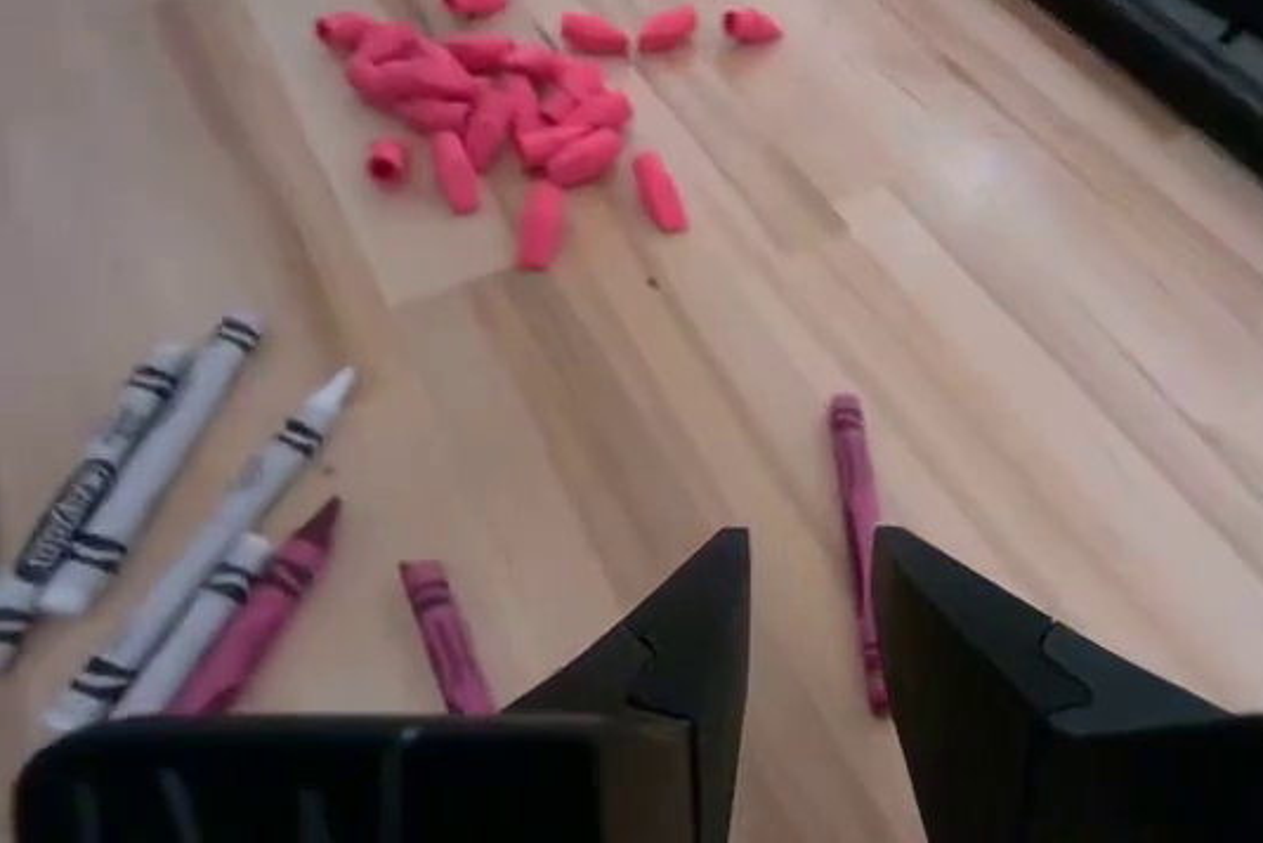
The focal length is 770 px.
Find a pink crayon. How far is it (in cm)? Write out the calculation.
Position in the image: (848, 421)
Endpoints: (845, 394), (887, 712)
Size in the image = sqrt((887 - 845)**2 + (712 - 394)**2) = 321 px
Real size ~ 8.1 cm
Depth = focal length * real size / size in the image = 770 * 8.1 / 321 = 19.4 cm
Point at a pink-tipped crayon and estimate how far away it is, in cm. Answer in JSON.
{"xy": [223, 674], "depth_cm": 15.2}
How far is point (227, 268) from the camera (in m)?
0.213
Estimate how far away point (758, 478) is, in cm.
19.4
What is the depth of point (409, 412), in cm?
19.4
